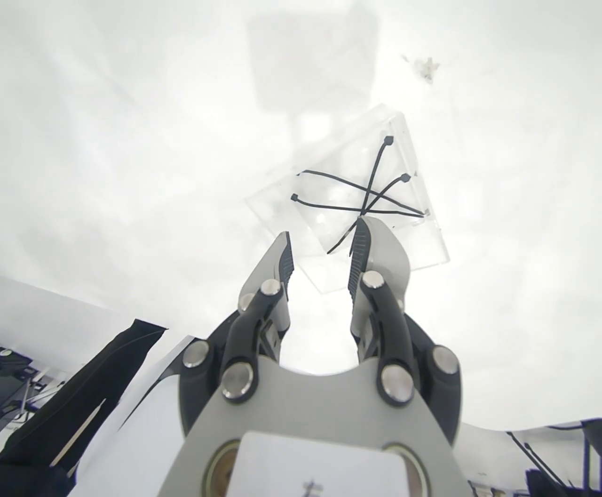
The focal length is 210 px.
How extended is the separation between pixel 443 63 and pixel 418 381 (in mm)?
140

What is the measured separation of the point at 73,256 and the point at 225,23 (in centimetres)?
30.9

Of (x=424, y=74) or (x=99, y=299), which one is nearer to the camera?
(x=424, y=74)

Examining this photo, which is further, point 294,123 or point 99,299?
point 99,299

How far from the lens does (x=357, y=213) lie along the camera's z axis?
0.163 metres

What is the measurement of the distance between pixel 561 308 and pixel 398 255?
206 millimetres

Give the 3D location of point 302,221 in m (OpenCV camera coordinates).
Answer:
(-0.014, -0.009, 0.174)

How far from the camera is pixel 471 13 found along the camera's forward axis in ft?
0.310

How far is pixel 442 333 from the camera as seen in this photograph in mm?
232

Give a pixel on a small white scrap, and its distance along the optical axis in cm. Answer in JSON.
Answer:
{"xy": [424, 68], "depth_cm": 10.8}

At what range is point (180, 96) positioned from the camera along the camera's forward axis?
133 millimetres

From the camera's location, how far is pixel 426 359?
6.6 cm

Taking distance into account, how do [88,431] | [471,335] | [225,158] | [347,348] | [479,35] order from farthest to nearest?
[88,431]
[347,348]
[471,335]
[225,158]
[479,35]

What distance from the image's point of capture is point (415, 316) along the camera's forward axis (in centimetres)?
22.3

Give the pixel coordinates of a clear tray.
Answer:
(416, 244)

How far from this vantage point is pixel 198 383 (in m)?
0.063

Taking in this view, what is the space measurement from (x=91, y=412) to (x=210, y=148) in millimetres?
1031

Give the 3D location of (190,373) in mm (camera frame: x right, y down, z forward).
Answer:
(-40, 44, 65)

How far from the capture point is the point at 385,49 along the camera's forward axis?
0.106 metres

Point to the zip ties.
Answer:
(368, 196)

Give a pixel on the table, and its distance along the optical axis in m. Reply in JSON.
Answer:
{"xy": [140, 118], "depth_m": 0.144}
